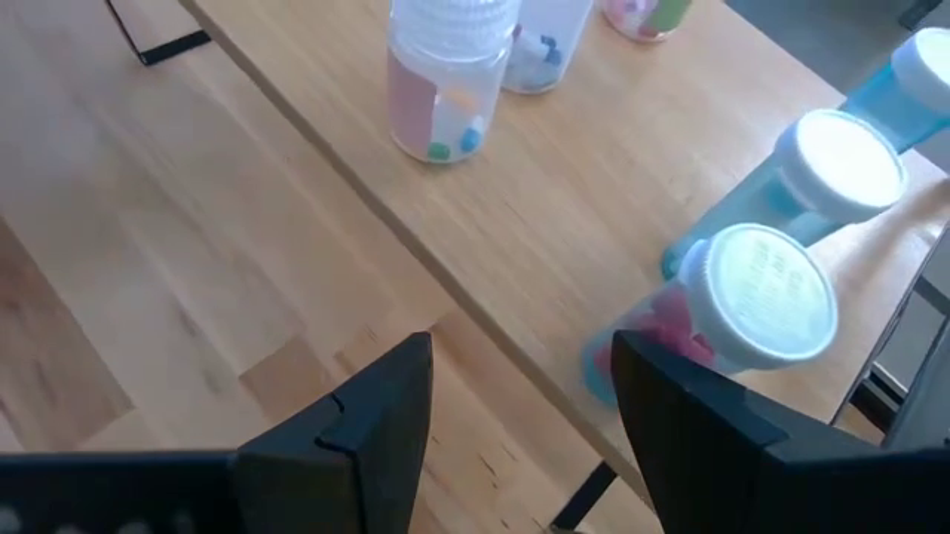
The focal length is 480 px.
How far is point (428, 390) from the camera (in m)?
0.098
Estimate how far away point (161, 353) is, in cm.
25.0
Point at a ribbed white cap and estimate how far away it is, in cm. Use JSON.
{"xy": [460, 28], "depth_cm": 11.5}
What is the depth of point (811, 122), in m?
0.104
